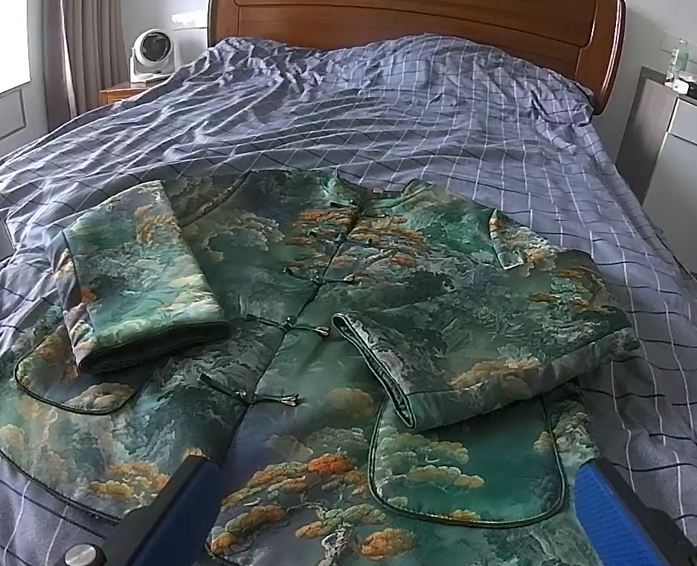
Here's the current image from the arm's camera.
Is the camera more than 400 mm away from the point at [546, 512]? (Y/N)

N.

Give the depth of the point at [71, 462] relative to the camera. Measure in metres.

0.288 m.

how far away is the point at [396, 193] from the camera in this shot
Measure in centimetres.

71.8 cm.

